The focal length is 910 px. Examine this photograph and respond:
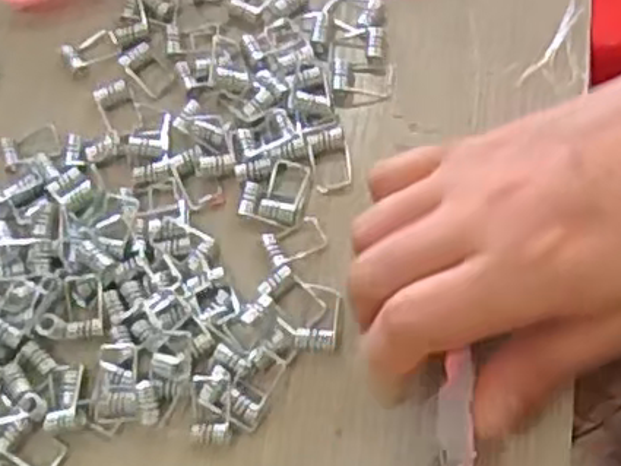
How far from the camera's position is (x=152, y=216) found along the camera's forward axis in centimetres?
33.1

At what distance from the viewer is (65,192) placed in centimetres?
34.3

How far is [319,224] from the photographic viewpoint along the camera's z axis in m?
0.32

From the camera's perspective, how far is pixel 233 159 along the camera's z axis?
336 mm

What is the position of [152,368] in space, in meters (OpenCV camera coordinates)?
(-0.053, 0.045, 0.309)

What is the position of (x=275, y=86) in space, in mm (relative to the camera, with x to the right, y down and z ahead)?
(-13, -56, 345)

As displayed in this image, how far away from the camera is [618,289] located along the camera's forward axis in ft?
0.81

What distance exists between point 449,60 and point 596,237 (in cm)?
12.0

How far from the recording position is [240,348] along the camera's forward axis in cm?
30.8

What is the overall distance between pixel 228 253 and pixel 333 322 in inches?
1.81

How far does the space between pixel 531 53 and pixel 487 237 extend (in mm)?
115

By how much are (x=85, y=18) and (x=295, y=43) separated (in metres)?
0.09

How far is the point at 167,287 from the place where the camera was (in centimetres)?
31.9

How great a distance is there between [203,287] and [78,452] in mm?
68

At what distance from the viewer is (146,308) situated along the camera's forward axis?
0.32 metres

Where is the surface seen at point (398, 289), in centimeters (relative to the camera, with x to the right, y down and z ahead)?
(2.5, 1.6, 26.1)

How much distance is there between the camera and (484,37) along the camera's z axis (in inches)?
13.55

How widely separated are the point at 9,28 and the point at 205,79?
0.10 metres
